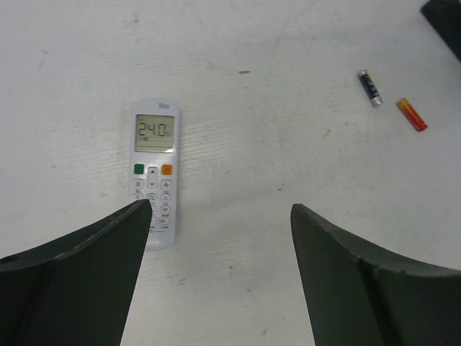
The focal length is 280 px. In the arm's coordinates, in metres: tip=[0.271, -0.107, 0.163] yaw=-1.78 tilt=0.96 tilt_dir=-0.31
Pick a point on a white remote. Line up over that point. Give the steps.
White remote: at (154, 147)
Spot straight below the gripper: (205, 201)
Offset right in the picture ≈ -0.052 m
Offset up in the picture ≈ 0.052 m
Picture right, in the arm's axes = (cos(yaw), sin(yaw)) = (cos(-1.78), sin(-1.78)) = (-0.208, -0.978)
Picture up, in the arm's axes = (-sin(yaw), cos(yaw)) = (0.978, -0.208)
Move = offset right × picture right + offset up × picture up = -0.052 × (-0.208, -0.978) + 0.052 × (0.978, -0.208) = (0.062, 0.040) m
Target = tip + move = (0.271, -0.107) + (0.062, 0.040) = (0.333, -0.067) m
Length of the move = √(0.062² + 0.040²) = 0.074 m
Lined up to begin with (within 0.02 m)? 0.074 ≥ 0.02, so no
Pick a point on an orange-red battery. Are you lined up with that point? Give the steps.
Orange-red battery: at (404, 104)
Spot straight below the gripper: (205, 201)
Offset right in the picture ≈ 0.223 m
Offset up in the picture ≈ 0.112 m
Picture right, in the arm's axes = (cos(yaw), sin(yaw)) = (cos(-1.78), sin(-1.78)) = (-0.208, -0.978)
Picture up, in the arm's axes = (-sin(yaw), cos(yaw)) = (0.978, -0.208)
Move = offset right × picture right + offset up × picture up = 0.223 × (-0.208, -0.978) + 0.112 × (0.978, -0.208) = (0.063, -0.241) m
Target = tip + move = (0.271, -0.107) + (0.063, -0.241) = (0.334, -0.348) m
Length of the move = √(0.063² + (-0.241)²) = 0.249 m
Lined up (within 0.02 m)? 0.249 ≥ 0.02, so no
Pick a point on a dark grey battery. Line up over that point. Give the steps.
Dark grey battery: at (364, 77)
Spot straight below the gripper: (205, 201)
Offset right in the picture ≈ 0.174 m
Offset up in the picture ≈ 0.140 m
Picture right, in the arm's axes = (cos(yaw), sin(yaw)) = (cos(-1.78), sin(-1.78)) = (-0.208, -0.978)
Picture up, in the arm's axes = (-sin(yaw), cos(yaw)) = (0.978, -0.208)
Move = offset right × picture right + offset up × picture up = 0.174 × (-0.208, -0.978) + 0.140 × (0.978, -0.208) = (0.101, -0.199) m
Target = tip + move = (0.271, -0.107) + (0.101, -0.199) = (0.372, -0.306) m
Length of the move = √(0.101² + (-0.199)²) = 0.223 m
Lined up to begin with (within 0.02 m)? 0.223 ≥ 0.02, so no
